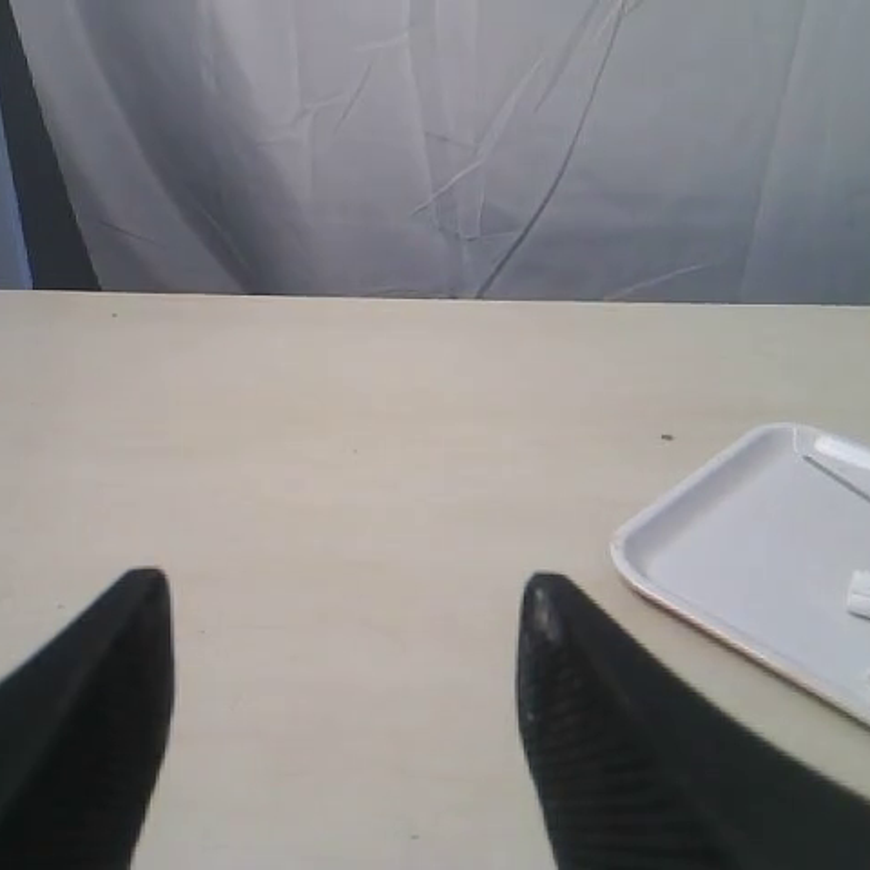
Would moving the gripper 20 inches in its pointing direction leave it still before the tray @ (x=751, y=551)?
No

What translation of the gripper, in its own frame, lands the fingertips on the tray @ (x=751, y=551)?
Right: 7.5 inches / down: 5.7 inches / forward: 10.5 inches

